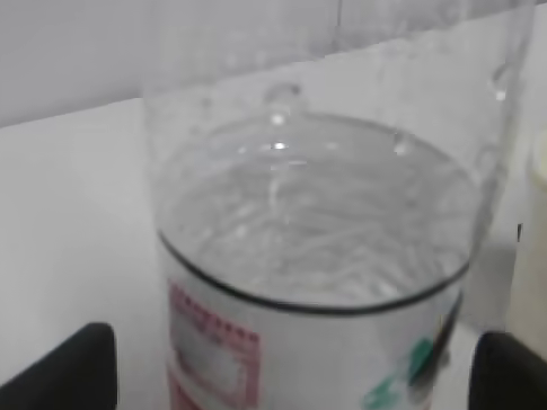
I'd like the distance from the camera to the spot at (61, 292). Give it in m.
~0.250m

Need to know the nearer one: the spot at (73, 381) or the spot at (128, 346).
the spot at (73, 381)

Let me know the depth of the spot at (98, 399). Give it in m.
~0.110m

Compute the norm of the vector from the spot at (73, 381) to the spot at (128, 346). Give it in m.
~0.132m

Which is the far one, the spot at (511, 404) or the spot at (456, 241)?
the spot at (456, 241)

